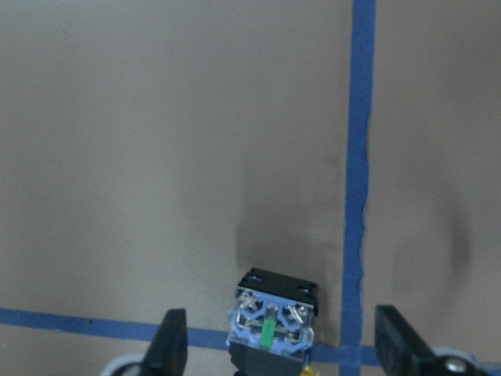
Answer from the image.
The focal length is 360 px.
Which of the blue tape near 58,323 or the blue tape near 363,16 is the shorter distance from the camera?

The blue tape near 363,16

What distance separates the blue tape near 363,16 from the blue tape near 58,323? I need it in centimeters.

22.0cm

